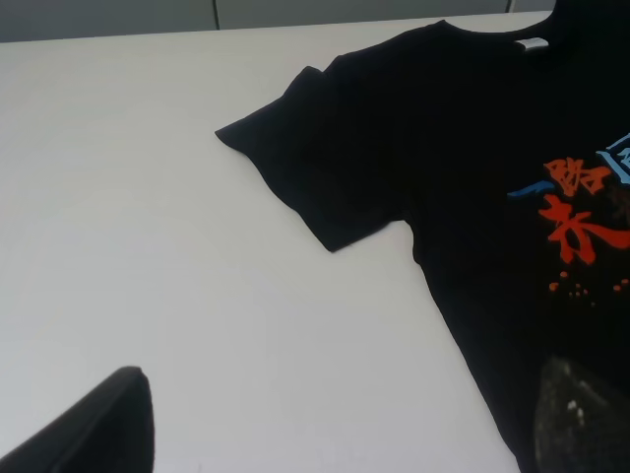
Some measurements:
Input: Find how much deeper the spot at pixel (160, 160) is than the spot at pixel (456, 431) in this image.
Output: Around 14.9 centimetres
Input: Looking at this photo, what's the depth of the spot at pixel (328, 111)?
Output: Around 58.0 centimetres
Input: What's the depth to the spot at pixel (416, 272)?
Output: Around 47.6 centimetres
